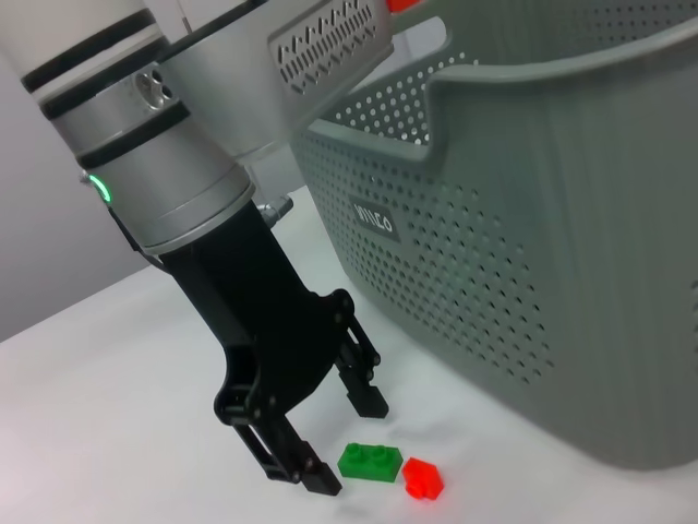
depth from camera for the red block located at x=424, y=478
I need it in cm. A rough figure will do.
33 cm
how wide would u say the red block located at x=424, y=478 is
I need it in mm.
19 mm
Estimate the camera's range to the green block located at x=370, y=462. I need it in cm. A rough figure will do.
35 cm
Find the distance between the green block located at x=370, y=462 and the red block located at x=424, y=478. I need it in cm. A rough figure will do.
4 cm
